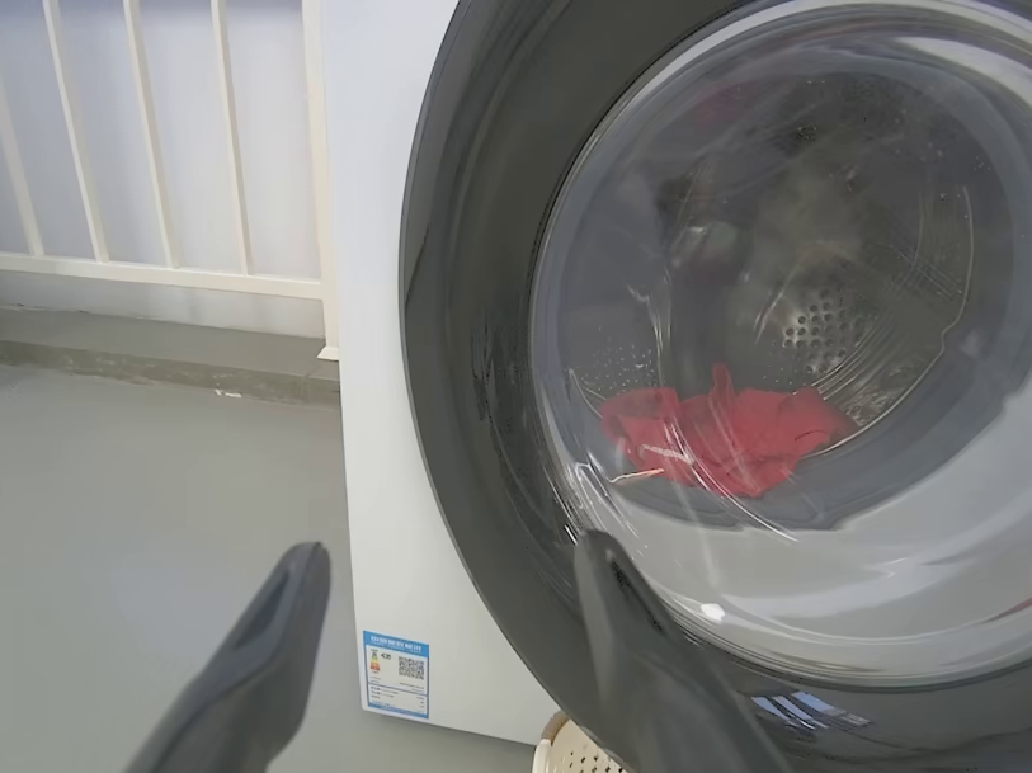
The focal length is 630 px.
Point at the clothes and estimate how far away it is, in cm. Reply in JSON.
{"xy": [725, 439], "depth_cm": 44.7}
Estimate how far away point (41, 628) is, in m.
0.674
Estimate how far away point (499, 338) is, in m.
0.393
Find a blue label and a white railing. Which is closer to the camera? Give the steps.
Blue label: pixel (399, 675), depth ≈ 56.0 cm
White railing: pixel (149, 140), depth ≈ 101.1 cm
Depths: 56.0 < 101.1
Closer to the camera: blue label
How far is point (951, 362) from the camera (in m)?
0.379
